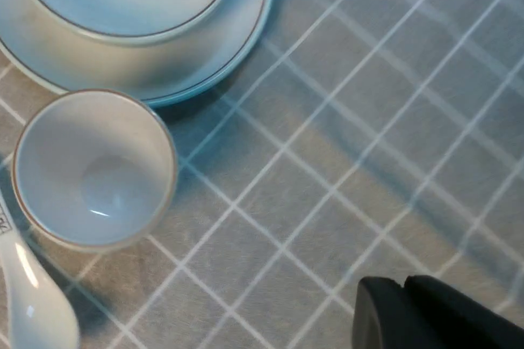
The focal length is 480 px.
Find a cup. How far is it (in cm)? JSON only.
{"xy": [95, 167], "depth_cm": 28.0}
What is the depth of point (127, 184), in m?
0.279
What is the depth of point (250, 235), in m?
0.286
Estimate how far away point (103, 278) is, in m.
0.277
